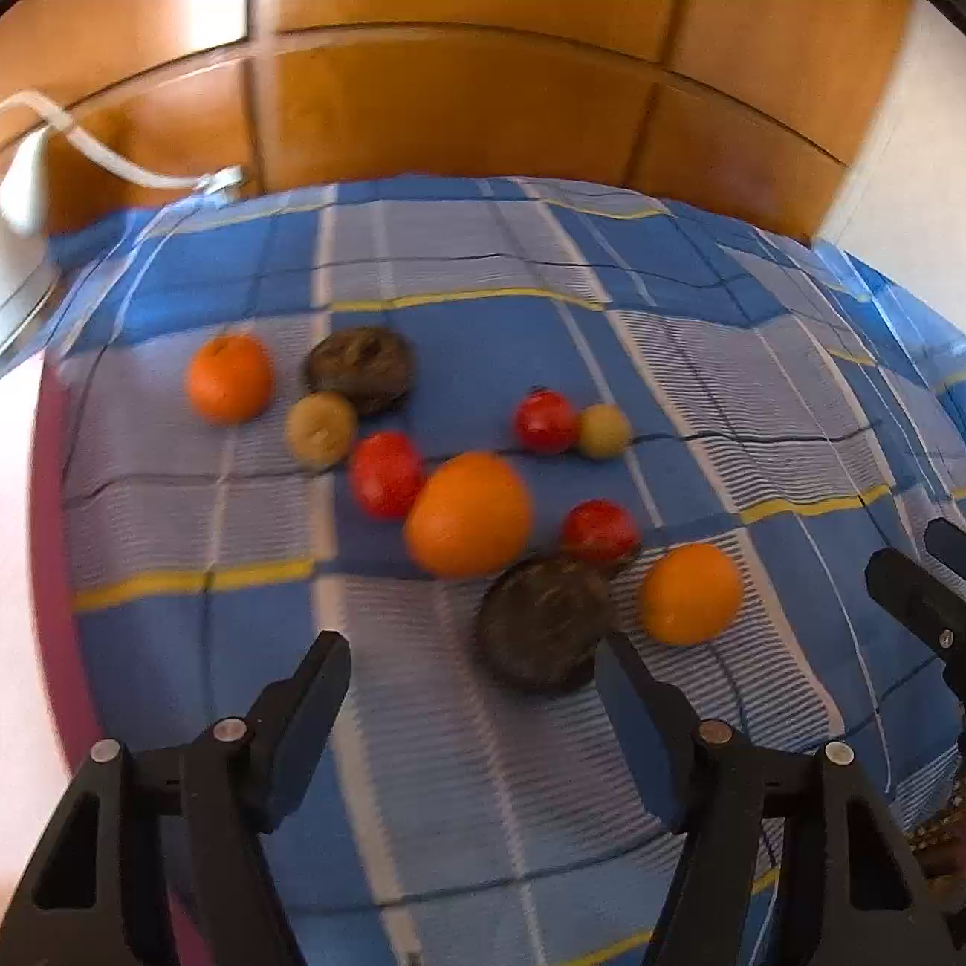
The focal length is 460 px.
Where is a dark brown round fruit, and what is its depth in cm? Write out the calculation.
Location: (544, 615)
Opposite edges: (516, 689), (571, 557)
Span in the image = √((571 - 516)² + (689 - 557)²) = 143 px
True span ≈ 4.4 cm
Depth = focal length · true span / span in the image = 460 · 4.4 / 143 = 14.2 cm
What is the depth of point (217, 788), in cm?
5.6
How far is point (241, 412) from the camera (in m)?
0.167
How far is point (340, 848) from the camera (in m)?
0.106
